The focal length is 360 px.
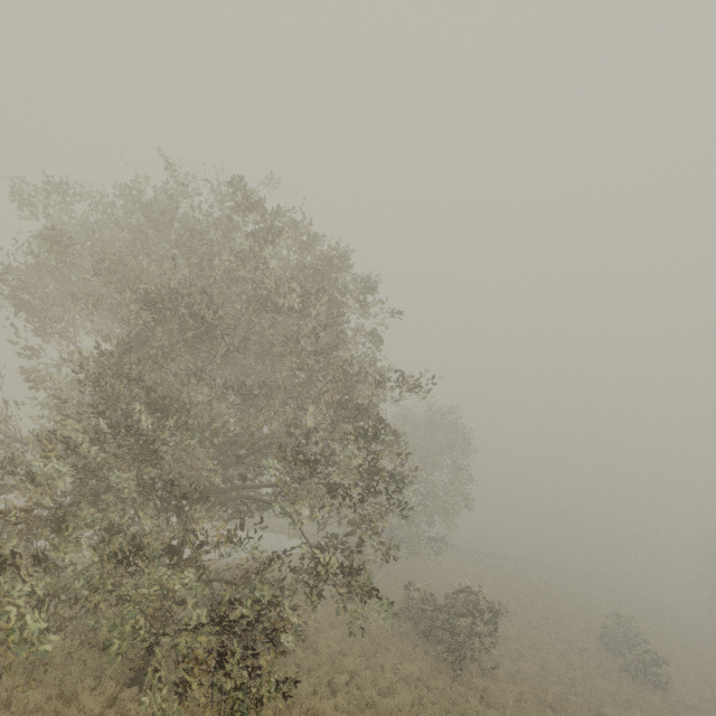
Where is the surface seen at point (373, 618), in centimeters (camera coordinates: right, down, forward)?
(83, 1430, 1969)

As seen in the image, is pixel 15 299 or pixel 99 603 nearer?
pixel 99 603

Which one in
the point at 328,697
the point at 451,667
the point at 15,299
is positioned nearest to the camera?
the point at 15,299

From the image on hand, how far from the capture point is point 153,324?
9031mm

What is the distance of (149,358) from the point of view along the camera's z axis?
29.0 ft

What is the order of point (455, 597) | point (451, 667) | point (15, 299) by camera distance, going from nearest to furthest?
point (15, 299), point (451, 667), point (455, 597)

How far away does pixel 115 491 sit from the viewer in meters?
9.19

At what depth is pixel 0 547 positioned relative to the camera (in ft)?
22.8

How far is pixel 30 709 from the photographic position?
28.5 feet

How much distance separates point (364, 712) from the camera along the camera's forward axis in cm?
1212

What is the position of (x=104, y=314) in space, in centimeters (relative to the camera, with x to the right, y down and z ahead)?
(-922, -157, 1303)

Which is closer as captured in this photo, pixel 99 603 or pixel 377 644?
pixel 99 603

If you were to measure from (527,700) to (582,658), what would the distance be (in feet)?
31.4

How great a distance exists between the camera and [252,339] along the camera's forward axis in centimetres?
1181

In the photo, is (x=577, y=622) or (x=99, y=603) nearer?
(x=99, y=603)

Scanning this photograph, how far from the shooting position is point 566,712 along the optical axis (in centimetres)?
1571
